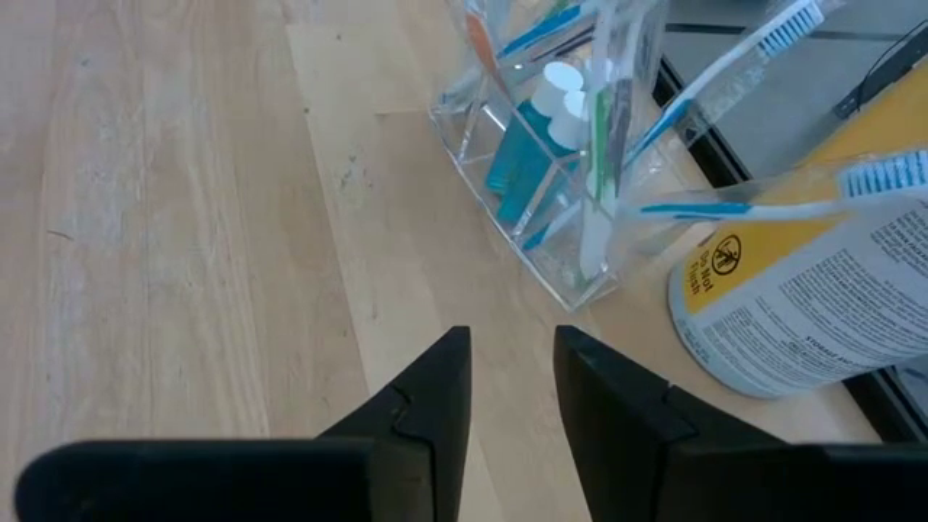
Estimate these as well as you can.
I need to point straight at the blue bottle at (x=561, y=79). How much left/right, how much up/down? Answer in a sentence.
The end effector points straight at the blue bottle at (x=561, y=79) after shifting 4 cm right and 6 cm up.
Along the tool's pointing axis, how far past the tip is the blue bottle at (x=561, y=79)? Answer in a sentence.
Along the gripper's pointing direction, the blue bottle at (x=561, y=79) lies ahead of the fingertips by 16 cm.
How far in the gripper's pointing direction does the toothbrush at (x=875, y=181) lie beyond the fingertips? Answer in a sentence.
The forward offset of the toothbrush at (x=875, y=181) from the gripper's fingertips along the gripper's axis is 8 cm.
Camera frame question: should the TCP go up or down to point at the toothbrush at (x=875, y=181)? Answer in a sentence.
To face the toothbrush at (x=875, y=181) head-on, the arm should shift in its camera frame up.
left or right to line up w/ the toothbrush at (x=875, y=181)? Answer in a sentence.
For alignment with the toothbrush at (x=875, y=181), the direction of travel is right.
